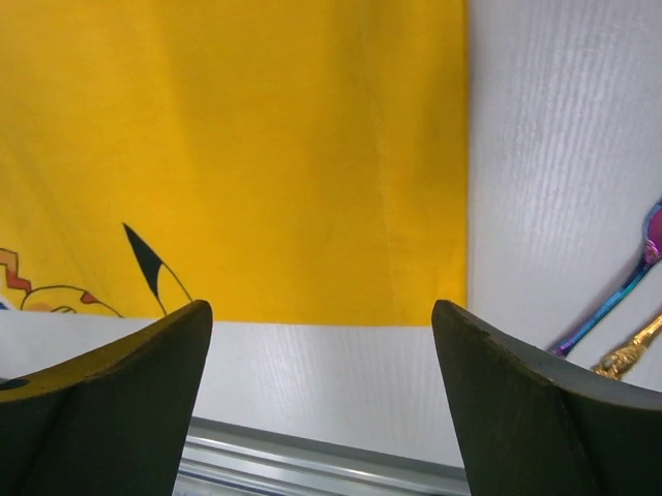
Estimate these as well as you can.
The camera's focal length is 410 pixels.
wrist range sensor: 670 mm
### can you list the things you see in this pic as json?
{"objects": ["yellow cloth with a cartoon print", "shiny blue and purple utensil", "shiny gold utensil", "metal rail", "two dark gripper fingers"]}

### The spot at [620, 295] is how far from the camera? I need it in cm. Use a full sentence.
Relative to the camera, the spot at [620, 295] sits at a depth of 20.6 centimeters.

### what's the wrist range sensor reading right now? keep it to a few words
670 mm

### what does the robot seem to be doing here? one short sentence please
it seems to be handling or folding a yellow cloth laid out flat.

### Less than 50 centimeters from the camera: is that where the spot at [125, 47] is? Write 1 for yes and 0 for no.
1

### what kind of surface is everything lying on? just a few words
a pale whitish tabletop

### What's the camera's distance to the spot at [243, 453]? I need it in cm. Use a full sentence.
In this image, the depth of the spot at [243, 453] is roughly 37.5 centimeters.

